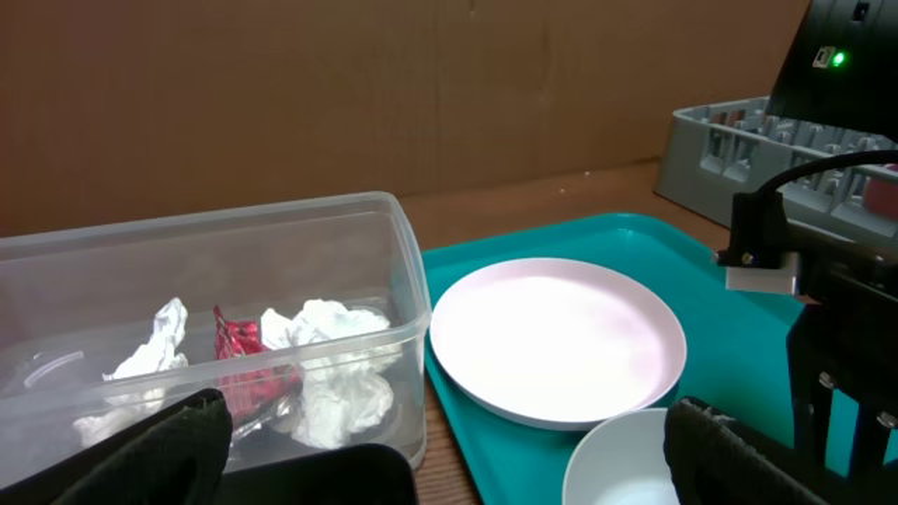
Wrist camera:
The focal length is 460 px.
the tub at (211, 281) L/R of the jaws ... Left
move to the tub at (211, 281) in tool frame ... 19.1 cm left, then 10.7 cm down, then 24.5 cm forward
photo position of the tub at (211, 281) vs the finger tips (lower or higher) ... Higher
